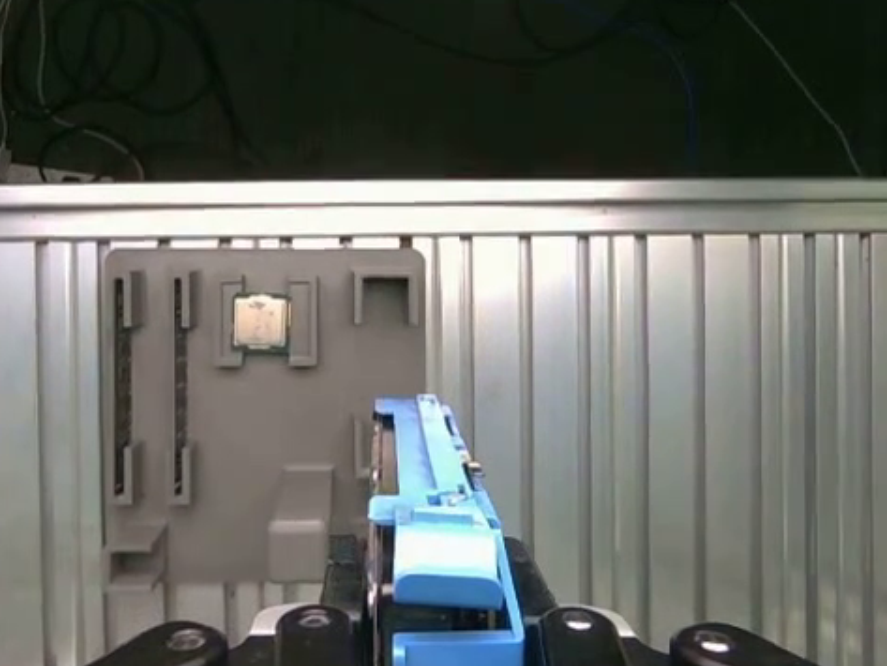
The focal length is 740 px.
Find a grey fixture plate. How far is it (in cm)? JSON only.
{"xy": [265, 406], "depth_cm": 47.9}
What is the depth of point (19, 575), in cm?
48.1
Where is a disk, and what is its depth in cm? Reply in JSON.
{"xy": [426, 528], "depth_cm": 13.3}
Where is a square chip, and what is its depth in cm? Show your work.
Position in the image: (257, 323)
Edge pixels: (258, 349), (262, 294)
Apparent span = √((262 - 258)² + (349 - 294)²) = 55 px
Physical span ≈ 3.4 cm
Depth = focal length × physical span / apparent span = 740 × 3.4 / 55 = 45.7 cm
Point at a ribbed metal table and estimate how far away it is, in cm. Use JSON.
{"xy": [683, 441], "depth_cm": 50.2}
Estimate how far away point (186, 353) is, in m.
0.475
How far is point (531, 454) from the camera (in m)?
0.497
